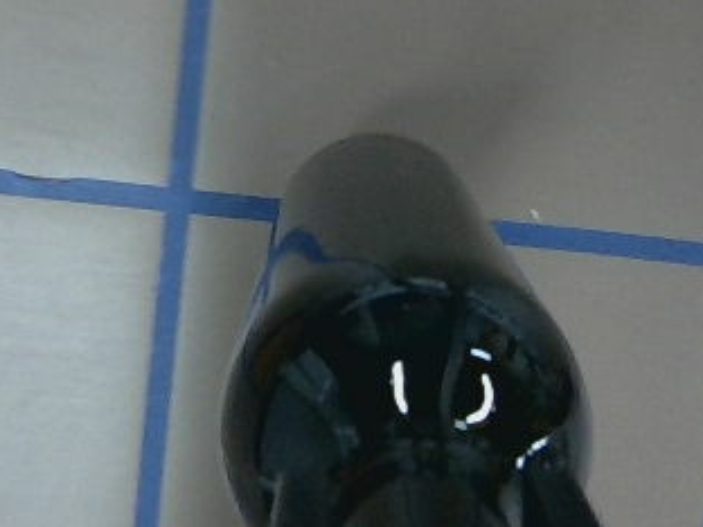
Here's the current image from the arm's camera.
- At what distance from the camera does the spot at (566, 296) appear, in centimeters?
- 44 cm.
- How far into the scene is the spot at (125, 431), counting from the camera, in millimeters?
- The spot at (125, 431) sits about 433 mm away.
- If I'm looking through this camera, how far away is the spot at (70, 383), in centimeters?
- Depth: 43 cm.
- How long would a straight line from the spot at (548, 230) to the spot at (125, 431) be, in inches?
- Estimated: 8 in.
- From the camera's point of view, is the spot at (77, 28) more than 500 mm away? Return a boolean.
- False
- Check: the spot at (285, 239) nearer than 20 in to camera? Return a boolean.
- True
